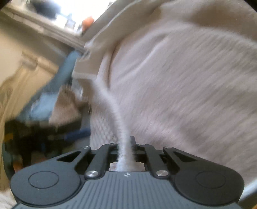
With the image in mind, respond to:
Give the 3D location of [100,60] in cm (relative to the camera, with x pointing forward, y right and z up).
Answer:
(49.0, -12.5, 22.1)

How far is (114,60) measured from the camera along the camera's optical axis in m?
0.442

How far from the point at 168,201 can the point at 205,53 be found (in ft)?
0.792

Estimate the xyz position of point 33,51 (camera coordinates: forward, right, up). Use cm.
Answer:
(120.5, -142.7, 89.9)

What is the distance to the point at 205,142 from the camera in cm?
13.7

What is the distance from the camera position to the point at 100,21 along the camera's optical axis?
1.317m

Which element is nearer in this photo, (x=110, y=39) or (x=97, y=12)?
(x=110, y=39)

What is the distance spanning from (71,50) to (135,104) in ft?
5.660

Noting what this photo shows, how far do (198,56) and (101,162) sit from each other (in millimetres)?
237

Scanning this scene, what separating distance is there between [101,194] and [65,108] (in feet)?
1.732

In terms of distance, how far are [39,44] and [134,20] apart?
70.60 inches

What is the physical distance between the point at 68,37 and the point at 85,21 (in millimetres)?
352

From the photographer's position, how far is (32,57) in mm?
1139

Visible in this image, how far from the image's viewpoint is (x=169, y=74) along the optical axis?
0.759 ft

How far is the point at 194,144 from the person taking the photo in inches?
5.86

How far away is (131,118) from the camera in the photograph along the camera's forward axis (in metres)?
0.262

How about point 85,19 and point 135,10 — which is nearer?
point 135,10

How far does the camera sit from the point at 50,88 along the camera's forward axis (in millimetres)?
887

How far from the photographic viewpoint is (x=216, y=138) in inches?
4.97

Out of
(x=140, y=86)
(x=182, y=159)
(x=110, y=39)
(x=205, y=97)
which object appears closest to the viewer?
(x=182, y=159)

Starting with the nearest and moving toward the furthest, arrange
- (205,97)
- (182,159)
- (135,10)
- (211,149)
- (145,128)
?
1. (182,159)
2. (211,149)
3. (205,97)
4. (145,128)
5. (135,10)

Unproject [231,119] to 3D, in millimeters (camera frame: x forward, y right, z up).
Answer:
(120, 142, -12)
